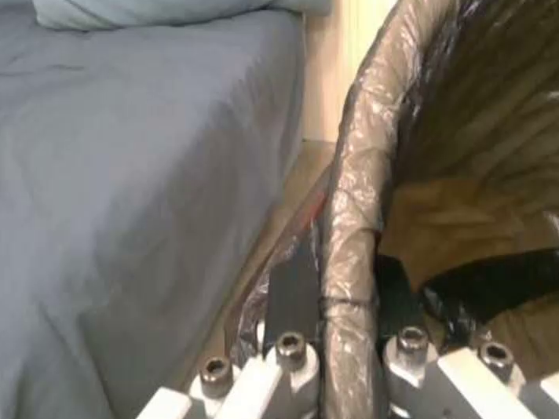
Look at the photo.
> What's the depth of the point at <105, 12> in this frame? Measure in metres.
Around 0.773 meters
> Is the point at <100, 326> at a shallower depth than the point at <133, 133>?
Yes
> Determine whether the point at <119, 333> is located at a distance greater than 0.2 meters from the camera.
Yes
> Going by depth from the camera, is the point at <282, 188> the nearer one relative to the point at <187, 160>?
No
> how far away is the point at <210, 211> from the camera in this shot
Measure in metres.
Around 0.529 meters
